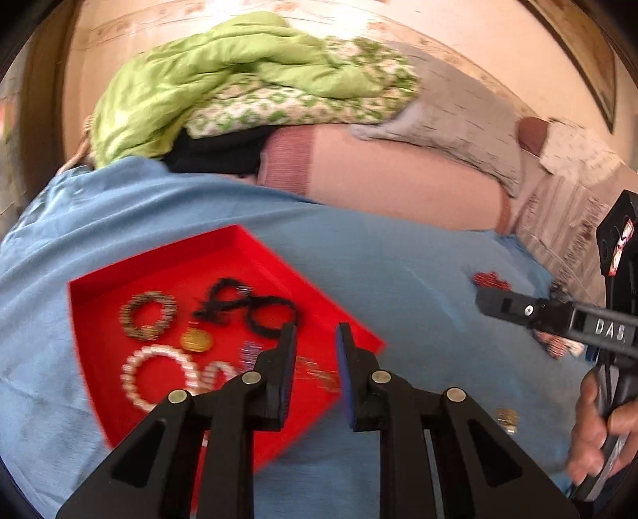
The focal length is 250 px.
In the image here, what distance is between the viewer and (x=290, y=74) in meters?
0.417

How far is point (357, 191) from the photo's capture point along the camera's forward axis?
540 mm

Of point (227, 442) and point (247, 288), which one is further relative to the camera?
point (247, 288)

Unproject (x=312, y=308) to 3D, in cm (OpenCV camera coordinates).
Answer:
(-0.5, 4.5, 26.1)

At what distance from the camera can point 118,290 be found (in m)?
0.206

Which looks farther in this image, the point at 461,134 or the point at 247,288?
the point at 461,134

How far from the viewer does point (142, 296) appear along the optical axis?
0.680 ft

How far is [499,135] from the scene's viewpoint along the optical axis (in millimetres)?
550

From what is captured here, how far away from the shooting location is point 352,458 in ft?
0.494

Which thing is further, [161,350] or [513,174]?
[513,174]

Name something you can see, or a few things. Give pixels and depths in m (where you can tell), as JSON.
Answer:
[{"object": "brown beaded bracelet", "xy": [148, 315]}, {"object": "blue cloth", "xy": [399, 264], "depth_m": 0.391}, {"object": "white pearl strand", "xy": [160, 377]}, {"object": "gold disc", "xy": [196, 340], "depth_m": 0.196}, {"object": "green quilt", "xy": [207, 88], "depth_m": 0.405}, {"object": "red tray", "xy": [223, 252], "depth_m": 0.306}]

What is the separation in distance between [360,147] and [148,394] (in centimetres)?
57.1

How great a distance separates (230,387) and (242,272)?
0.747 ft

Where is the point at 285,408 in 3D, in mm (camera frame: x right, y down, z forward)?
(-11, 47, 72)

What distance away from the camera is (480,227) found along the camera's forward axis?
64.0 centimetres

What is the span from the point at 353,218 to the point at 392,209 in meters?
0.140

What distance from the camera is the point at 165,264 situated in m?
0.250

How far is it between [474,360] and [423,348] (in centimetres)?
8.4
